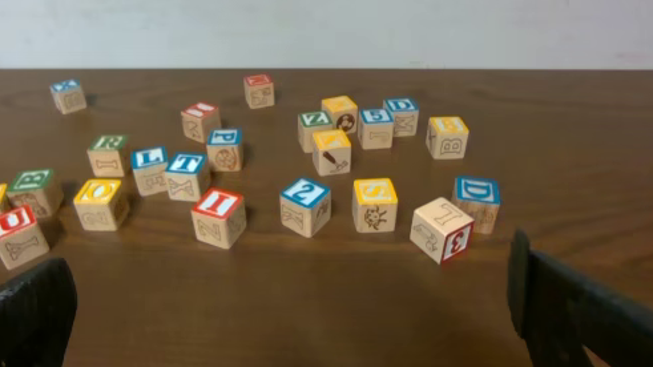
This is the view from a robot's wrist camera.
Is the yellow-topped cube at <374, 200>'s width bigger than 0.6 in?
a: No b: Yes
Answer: b
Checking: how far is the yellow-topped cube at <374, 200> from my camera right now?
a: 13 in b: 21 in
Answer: a
